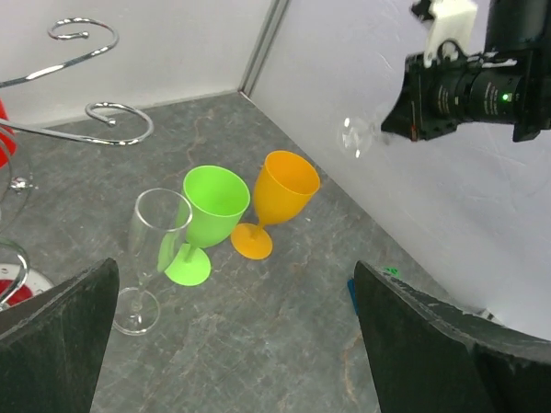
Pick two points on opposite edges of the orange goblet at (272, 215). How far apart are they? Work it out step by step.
True size ~ 18.4 cm
Endpoints: (253, 258), (300, 156)
Size in pixels = sqrt((300 - 253)**2 + (258 - 156)**2) = 112 px
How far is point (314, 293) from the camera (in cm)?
64.7
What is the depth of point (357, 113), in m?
0.821
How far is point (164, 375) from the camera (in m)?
0.485
